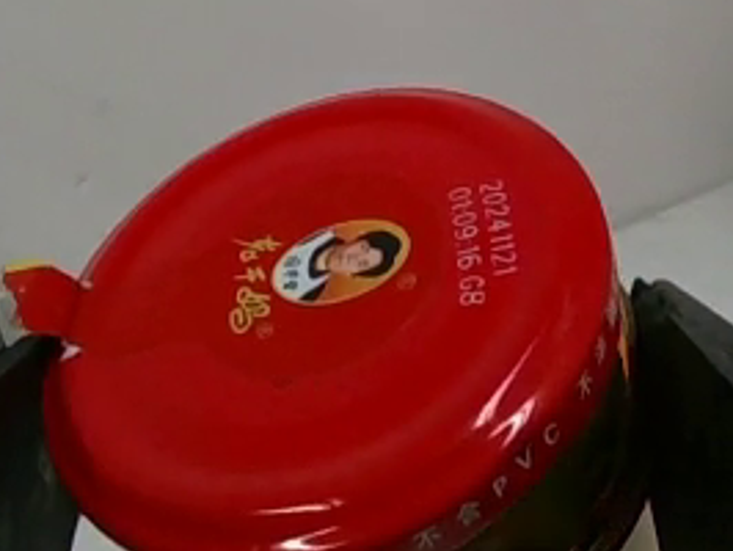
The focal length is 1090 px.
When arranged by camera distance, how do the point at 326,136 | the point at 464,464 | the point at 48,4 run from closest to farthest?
the point at 464,464 → the point at 326,136 → the point at 48,4

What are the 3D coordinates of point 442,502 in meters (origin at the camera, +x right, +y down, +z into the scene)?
(0.007, 0.020, 0.097)

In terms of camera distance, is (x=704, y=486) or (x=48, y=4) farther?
(x=48, y=4)

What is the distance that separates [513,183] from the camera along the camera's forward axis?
0.387 ft

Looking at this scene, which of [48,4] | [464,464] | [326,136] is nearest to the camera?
[464,464]

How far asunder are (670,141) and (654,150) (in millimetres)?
14

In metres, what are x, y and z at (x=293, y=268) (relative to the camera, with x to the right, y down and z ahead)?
(-0.008, -0.001, 0.119)

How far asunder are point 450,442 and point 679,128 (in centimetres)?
70.0

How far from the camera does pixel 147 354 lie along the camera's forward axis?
118 millimetres

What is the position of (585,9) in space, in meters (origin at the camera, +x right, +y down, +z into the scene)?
(0.142, -0.172, 0.689)

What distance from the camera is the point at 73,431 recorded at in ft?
0.380

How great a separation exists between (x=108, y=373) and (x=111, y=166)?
21.82 inches

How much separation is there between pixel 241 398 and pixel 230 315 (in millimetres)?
11

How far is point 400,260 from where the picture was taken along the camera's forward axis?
11.5 centimetres

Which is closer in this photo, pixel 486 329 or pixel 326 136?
pixel 486 329

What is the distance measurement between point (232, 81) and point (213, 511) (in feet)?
1.862

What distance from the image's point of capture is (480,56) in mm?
685

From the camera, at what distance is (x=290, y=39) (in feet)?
2.115

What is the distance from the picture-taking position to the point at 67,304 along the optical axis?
0.128 meters

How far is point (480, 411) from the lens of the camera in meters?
0.099

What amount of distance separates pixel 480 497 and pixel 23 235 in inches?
23.72

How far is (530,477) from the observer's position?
101 mm

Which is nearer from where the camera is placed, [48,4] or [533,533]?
[533,533]
